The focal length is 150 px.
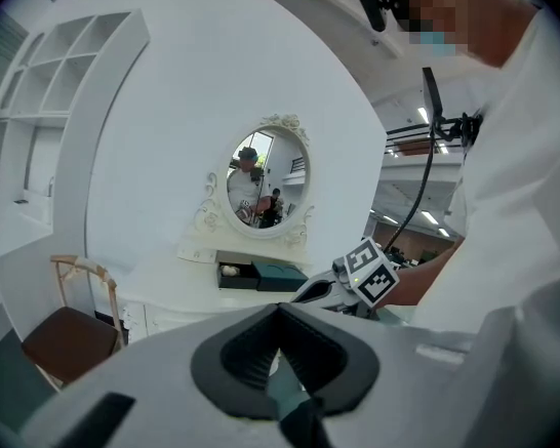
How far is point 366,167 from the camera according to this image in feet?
3.83

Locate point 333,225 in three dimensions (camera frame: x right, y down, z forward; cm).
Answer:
(39.7, 0.6, 111.3)

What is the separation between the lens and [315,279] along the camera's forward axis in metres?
0.30

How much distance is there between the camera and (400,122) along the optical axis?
299.5 centimetres

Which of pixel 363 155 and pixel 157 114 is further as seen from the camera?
pixel 363 155

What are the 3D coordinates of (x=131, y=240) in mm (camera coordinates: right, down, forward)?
(-807, 80, 639)

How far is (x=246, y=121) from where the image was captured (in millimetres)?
735

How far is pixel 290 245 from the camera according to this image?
98.3 cm

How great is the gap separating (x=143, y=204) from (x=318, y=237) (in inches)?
42.69

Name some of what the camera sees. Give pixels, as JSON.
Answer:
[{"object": "box", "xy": [237, 273]}]

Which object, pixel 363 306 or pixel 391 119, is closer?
pixel 363 306

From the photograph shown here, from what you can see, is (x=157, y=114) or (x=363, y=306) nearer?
(x=363, y=306)

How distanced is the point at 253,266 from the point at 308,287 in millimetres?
415

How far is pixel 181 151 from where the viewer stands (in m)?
0.65

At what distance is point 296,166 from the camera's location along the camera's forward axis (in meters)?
0.95

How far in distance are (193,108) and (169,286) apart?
832 mm

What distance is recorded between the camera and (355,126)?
1045 mm

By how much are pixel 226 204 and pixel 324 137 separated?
2.507 feet
